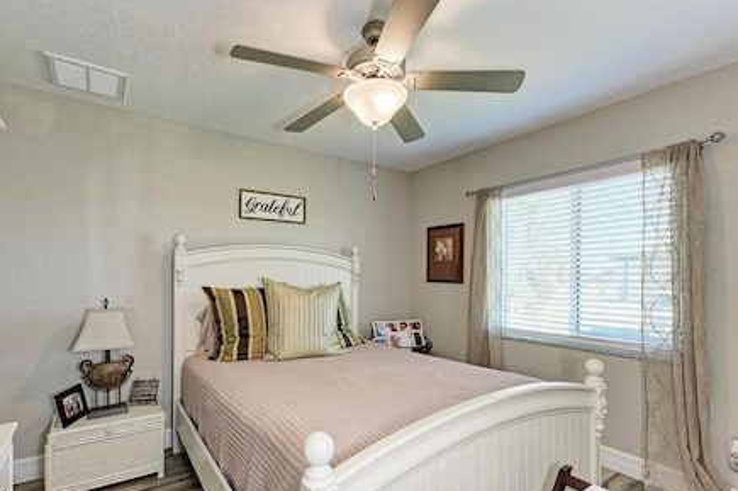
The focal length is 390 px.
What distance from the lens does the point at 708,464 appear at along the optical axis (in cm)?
216

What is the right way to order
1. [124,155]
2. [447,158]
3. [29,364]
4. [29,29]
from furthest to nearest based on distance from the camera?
1. [447,158]
2. [124,155]
3. [29,364]
4. [29,29]

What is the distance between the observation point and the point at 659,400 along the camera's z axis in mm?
2385

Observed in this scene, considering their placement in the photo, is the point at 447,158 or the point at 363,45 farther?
the point at 447,158

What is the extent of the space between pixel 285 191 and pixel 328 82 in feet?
4.03

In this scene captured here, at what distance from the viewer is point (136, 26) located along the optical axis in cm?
183

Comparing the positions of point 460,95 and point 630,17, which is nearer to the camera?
point 630,17

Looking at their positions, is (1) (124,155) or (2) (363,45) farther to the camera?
(1) (124,155)

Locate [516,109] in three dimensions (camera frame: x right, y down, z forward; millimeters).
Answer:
(988, -900, 2806)

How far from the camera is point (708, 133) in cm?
237

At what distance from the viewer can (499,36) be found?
198 cm

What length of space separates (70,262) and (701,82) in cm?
393

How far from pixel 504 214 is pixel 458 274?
696 millimetres

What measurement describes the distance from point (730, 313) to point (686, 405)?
56 cm

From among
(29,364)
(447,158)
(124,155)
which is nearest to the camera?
(29,364)

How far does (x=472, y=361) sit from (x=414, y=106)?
83.0 inches

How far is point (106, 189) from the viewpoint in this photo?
2592 mm

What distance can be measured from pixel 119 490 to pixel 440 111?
312 cm

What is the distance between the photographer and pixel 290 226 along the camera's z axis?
11.3ft

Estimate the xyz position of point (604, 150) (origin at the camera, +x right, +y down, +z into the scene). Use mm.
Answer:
(1571, -617, 2786)

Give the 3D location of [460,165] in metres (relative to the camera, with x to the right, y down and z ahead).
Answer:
(0.84, -0.72, 3.81)

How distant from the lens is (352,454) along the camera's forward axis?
1219 millimetres

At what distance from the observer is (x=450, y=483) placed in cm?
129
